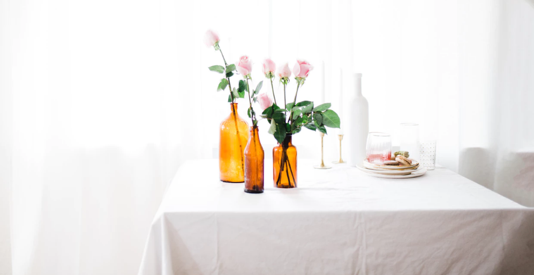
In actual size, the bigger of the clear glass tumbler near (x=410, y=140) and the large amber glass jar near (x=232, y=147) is the large amber glass jar.
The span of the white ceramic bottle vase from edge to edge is eight centimetres.
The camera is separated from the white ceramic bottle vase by one hundred ninety-five centimetres.
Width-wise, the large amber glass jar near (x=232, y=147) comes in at nine centimetres.
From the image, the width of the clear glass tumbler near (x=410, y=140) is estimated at seven centimetres.
